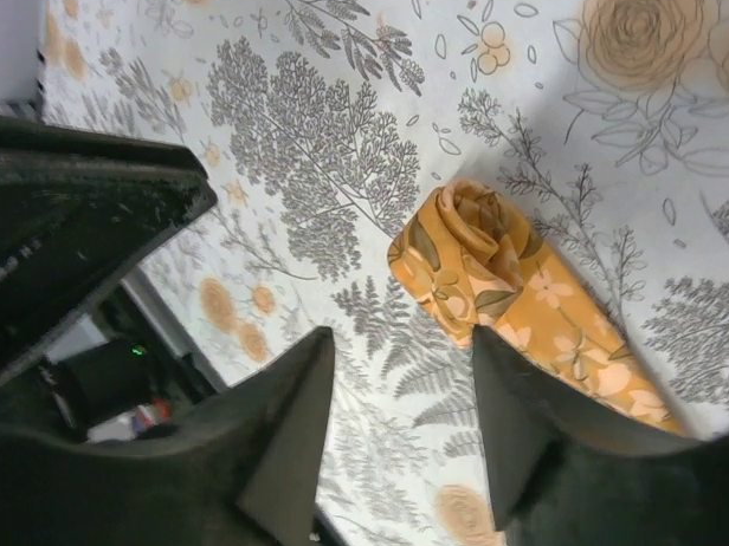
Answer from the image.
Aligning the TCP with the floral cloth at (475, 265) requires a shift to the right.
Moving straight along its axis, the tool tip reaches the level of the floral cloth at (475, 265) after 1.4 inches.
